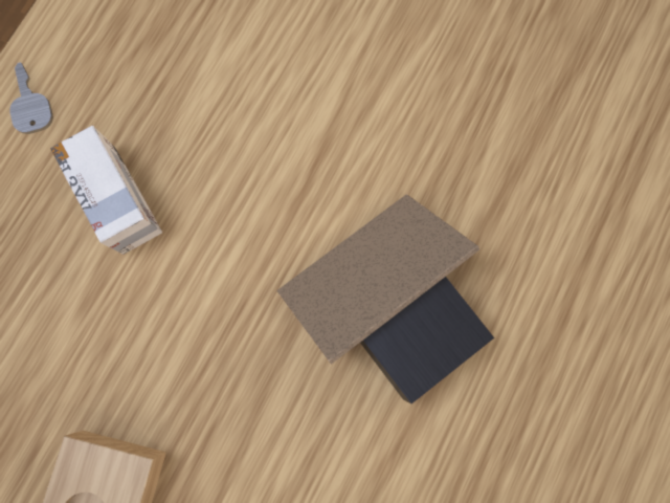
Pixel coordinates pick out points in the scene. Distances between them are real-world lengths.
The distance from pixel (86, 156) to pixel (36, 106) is 8.0 cm.
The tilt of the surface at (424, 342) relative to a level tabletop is 0 deg.
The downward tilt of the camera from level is 80 deg.
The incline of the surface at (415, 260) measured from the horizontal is 41 deg.
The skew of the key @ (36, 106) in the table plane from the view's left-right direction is 73 deg.
